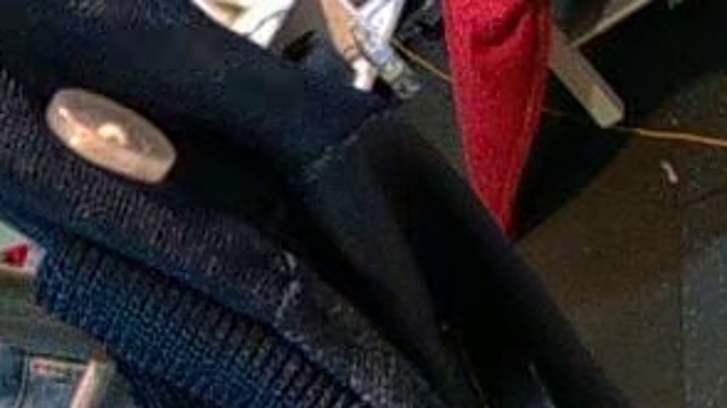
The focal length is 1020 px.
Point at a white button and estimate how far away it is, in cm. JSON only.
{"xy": [110, 134], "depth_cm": 8.0}
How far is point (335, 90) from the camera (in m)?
0.096
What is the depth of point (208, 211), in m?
0.078
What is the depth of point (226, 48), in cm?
9.4
